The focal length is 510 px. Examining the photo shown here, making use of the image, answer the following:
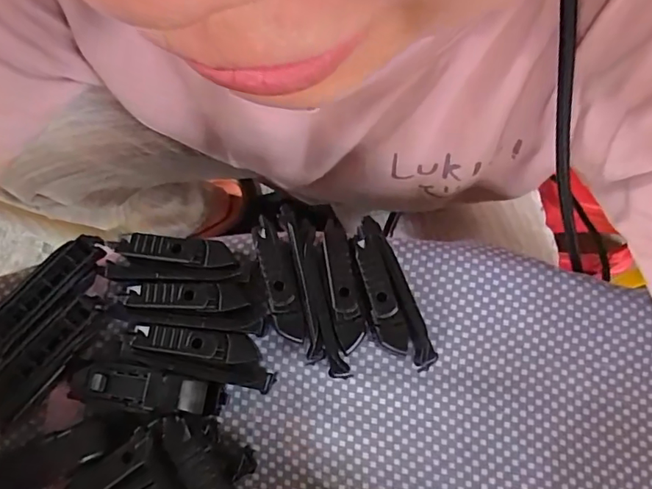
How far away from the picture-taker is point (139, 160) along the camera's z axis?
0.450m

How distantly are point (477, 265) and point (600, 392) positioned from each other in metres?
0.087

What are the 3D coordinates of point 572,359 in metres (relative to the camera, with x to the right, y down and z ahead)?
(0.127, 0.059, 0.263)

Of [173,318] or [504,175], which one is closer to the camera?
[173,318]

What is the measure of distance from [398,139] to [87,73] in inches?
6.76

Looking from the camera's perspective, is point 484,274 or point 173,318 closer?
point 173,318

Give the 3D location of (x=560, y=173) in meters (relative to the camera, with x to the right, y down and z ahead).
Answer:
(0.103, -0.031, 0.224)

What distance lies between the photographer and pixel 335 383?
0.260 m

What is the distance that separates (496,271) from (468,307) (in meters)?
0.026

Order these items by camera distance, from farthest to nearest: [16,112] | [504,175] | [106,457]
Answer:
[504,175], [16,112], [106,457]

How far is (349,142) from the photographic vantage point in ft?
1.004

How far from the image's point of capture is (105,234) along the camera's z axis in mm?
584

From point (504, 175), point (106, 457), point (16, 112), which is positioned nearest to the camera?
point (106, 457)

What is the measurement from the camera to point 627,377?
261 mm

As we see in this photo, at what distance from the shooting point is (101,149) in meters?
0.422

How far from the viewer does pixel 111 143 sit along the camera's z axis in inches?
16.77

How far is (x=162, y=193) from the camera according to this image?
1.940ft

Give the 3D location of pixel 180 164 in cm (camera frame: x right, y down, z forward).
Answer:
(-13.7, -7.6, 48.0)

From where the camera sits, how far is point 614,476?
25.0 cm

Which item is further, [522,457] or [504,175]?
[504,175]

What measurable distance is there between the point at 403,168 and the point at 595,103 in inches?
4.48

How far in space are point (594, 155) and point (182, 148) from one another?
1.176 feet

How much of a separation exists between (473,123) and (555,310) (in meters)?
0.108
